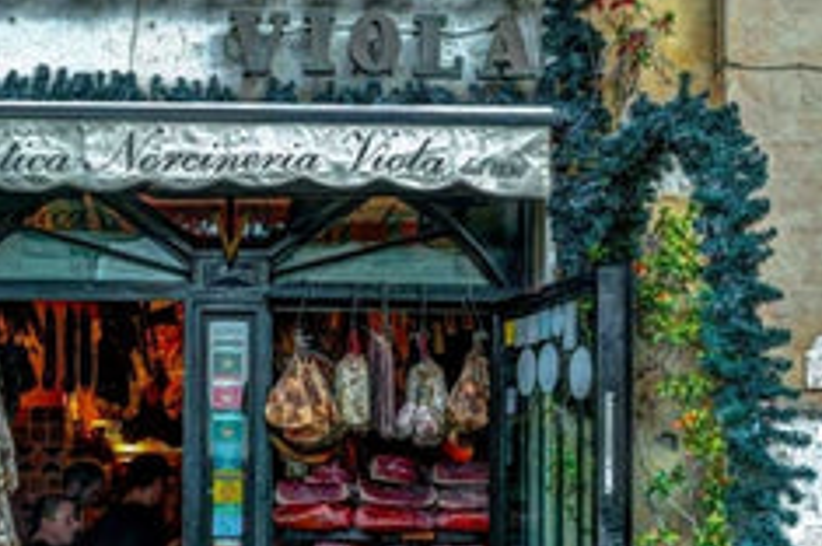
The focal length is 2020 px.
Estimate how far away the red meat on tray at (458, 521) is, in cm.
880.5
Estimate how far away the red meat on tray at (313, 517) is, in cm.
883.6
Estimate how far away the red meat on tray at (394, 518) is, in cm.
883.6
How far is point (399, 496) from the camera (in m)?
8.875
